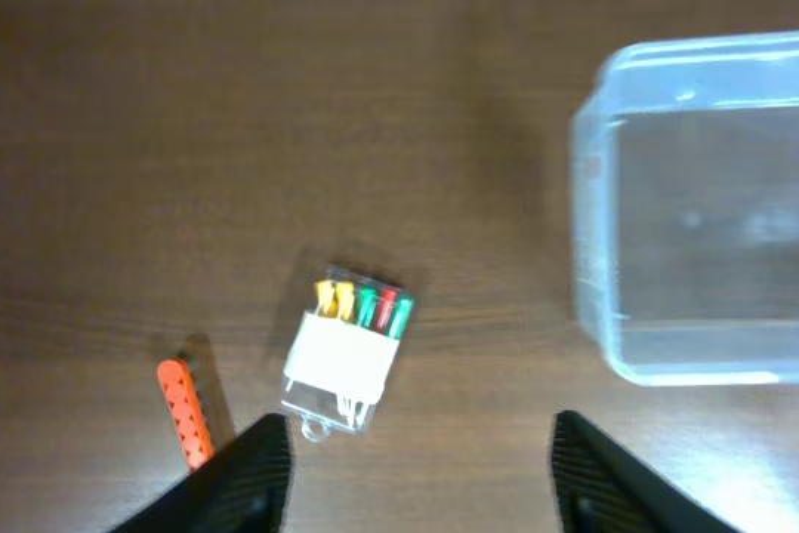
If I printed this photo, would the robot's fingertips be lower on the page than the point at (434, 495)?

no

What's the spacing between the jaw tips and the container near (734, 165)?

about 0.359 m

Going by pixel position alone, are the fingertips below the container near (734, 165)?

yes

